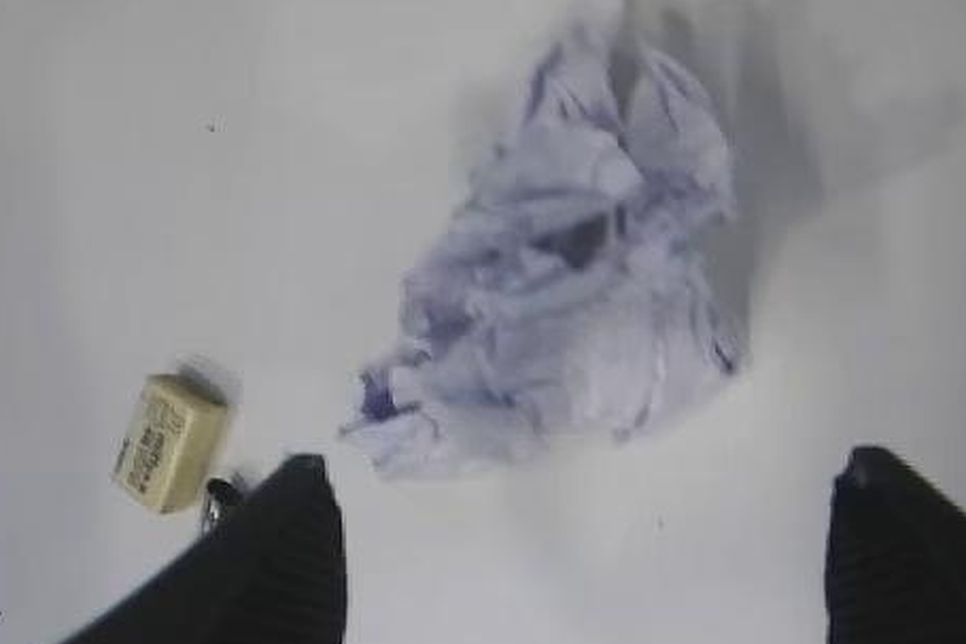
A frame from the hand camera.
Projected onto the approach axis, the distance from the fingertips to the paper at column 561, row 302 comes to 8.3 cm.
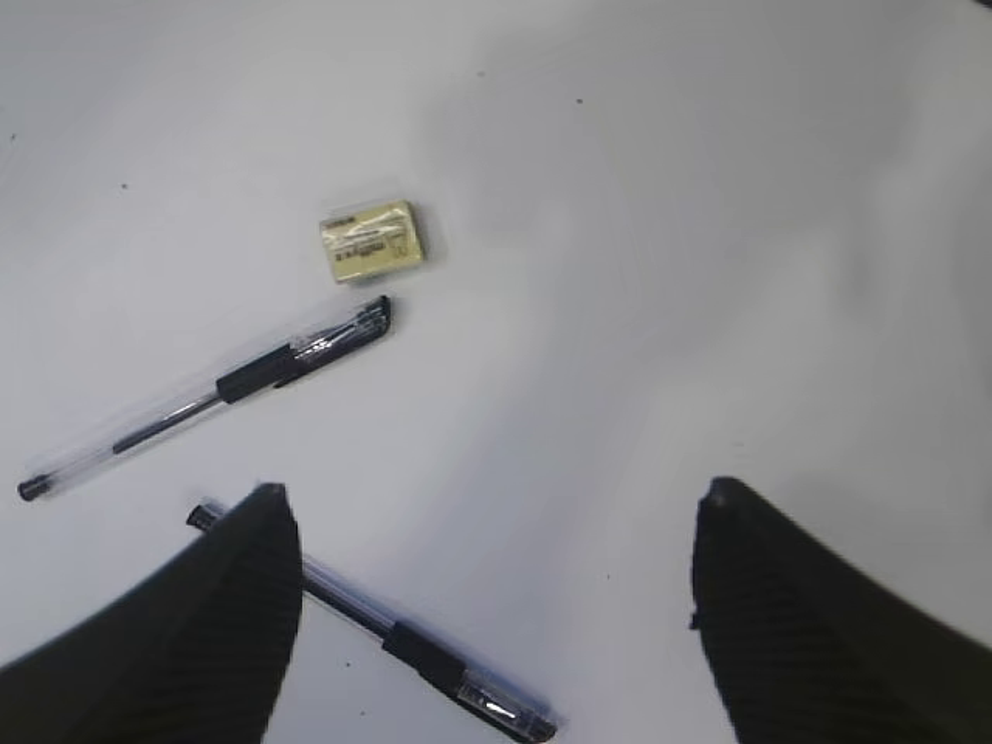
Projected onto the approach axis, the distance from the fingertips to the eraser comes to 15.5 cm.
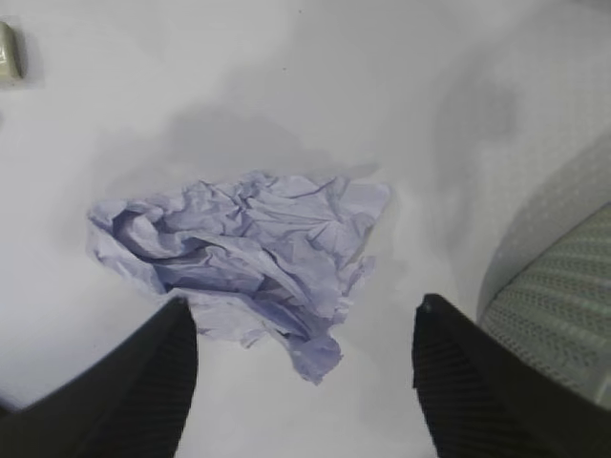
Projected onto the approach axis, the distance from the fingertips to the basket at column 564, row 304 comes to 5.0 cm.
